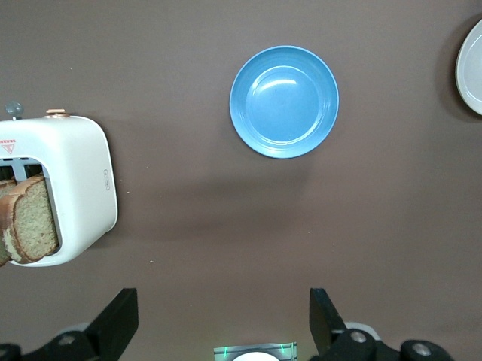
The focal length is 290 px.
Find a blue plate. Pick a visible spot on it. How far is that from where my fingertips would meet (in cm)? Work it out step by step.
Where the fingertips would meet: pixel (225, 293), depth: about 16.4 cm
Blue plate: pixel (283, 101), depth: about 54.6 cm
Ahead = object depth - fingertip depth = 54.6 - 16.4 = 38.2 cm
Right of the fingertips: about 8.5 cm
Down from the fingertips: about -21.7 cm
Distance = sqrt(ahead^2 + right^2 + down^2) = sqrt(38.2^2 + 8.5^2 + (-21.7)^2) = 44.7 cm
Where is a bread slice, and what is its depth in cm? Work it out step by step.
Position in the image: (27, 226)
Edges: (18, 185), (35, 261)
Apparent size = sqrt((35 - 18)^2 + (261 - 185)^2) = 78 px
Actual size: about 10.5 cm
Depth = focal length * actual size / apparent size = 290 * 10.5 / 78 = 39.0 cm
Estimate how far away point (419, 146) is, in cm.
57.8
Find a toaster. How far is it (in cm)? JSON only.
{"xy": [62, 146], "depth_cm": 42.0}
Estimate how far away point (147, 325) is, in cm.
66.3
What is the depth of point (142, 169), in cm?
57.6
